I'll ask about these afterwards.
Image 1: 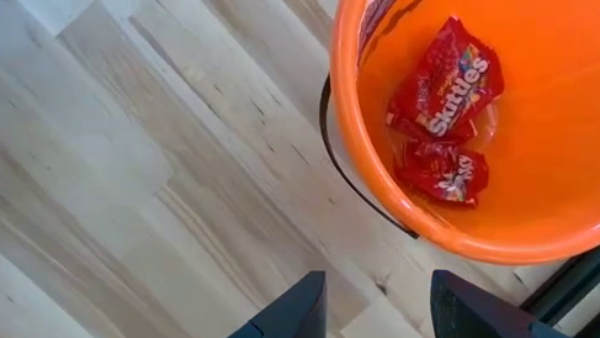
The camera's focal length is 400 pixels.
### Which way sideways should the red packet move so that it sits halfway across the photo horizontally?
left

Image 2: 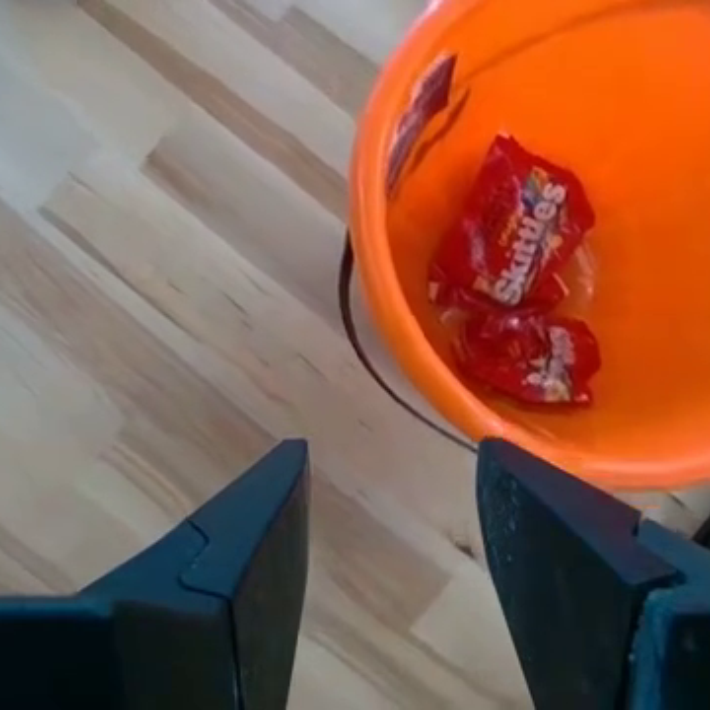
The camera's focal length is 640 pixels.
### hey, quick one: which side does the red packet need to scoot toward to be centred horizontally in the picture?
left

